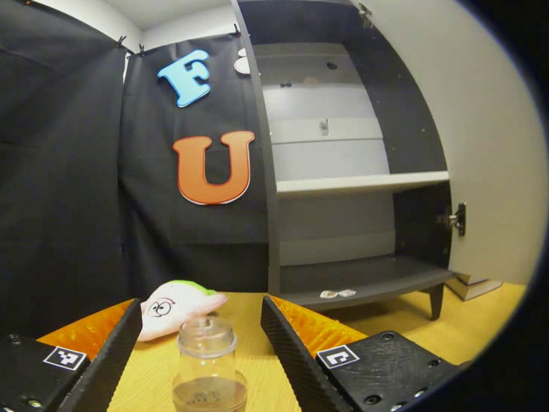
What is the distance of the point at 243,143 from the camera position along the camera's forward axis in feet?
2.543

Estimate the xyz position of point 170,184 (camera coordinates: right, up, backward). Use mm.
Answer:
(-359, 87, -767)

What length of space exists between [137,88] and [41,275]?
3.095ft

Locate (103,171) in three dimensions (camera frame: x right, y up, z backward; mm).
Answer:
(-615, 143, -696)

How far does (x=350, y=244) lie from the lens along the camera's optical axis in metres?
0.591

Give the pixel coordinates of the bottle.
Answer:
[209,381]

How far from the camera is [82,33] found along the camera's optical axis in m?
0.490

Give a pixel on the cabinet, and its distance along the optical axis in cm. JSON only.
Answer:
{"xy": [350, 150], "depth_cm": 61.5}

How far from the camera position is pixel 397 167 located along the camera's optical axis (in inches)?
22.68

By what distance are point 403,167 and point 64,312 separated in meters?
1.131

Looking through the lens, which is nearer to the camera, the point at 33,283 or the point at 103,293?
the point at 33,283

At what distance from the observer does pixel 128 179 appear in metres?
0.762

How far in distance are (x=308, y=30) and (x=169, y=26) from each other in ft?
5.501

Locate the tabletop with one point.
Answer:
[465, 324]

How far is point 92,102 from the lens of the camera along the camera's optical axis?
0.635 metres

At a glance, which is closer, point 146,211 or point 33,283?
point 33,283

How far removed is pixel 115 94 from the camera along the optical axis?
0.747 metres

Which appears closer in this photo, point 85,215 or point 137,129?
point 85,215

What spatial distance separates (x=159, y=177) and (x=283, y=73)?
58.4 centimetres

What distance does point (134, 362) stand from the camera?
10.19 inches
